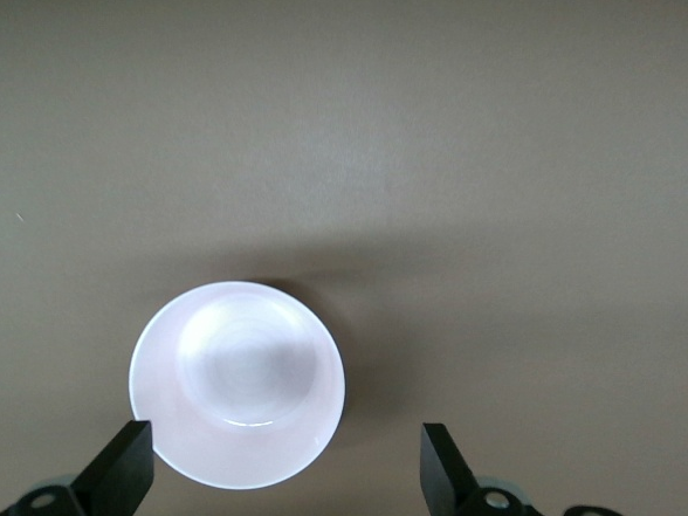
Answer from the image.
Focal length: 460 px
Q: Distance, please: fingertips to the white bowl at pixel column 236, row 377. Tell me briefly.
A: My estimate: 5.4 inches.
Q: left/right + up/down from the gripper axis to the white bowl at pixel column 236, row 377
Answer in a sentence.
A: It's 1.7 inches left and 1.0 inches down.
